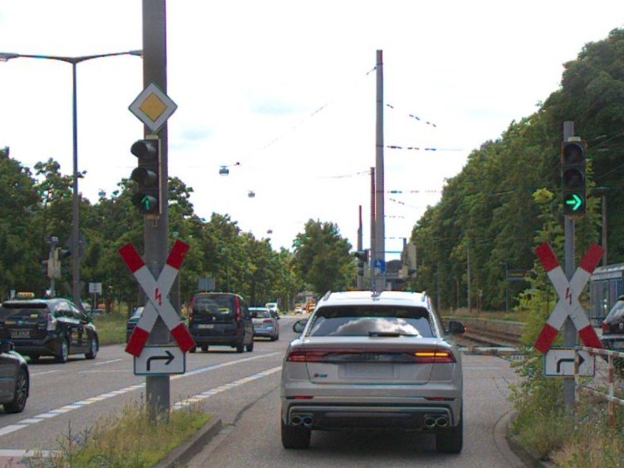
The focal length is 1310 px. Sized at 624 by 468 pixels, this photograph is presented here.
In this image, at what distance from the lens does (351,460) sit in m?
13.5

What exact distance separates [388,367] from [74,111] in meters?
37.0

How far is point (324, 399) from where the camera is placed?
13313 millimetres

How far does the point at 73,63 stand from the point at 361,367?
122ft

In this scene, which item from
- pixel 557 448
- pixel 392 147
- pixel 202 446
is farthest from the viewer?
pixel 392 147

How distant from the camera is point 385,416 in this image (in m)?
13.2

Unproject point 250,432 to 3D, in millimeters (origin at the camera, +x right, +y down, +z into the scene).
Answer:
(-746, 2307, 15904)

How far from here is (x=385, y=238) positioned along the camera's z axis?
50374 millimetres

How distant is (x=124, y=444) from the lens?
1237 cm

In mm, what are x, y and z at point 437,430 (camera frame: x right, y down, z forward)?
(1303, 1933, 13449)

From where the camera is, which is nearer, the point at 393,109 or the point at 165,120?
the point at 165,120

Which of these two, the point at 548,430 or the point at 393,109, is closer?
the point at 548,430

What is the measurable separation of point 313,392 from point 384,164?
123 feet

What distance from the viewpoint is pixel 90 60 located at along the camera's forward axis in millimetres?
48802

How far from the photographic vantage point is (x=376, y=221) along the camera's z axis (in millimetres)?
50276

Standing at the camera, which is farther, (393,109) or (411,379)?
(393,109)

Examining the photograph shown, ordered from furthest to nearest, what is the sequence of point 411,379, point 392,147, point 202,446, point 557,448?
point 392,147
point 202,446
point 411,379
point 557,448

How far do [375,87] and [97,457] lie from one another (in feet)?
134

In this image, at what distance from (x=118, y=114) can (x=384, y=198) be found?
117 feet

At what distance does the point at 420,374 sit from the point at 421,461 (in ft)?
2.86

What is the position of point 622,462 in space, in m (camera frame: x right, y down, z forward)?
(2.42, 1.69, 10.01)

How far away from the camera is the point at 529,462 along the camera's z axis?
510 inches

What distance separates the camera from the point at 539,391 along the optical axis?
17031 mm
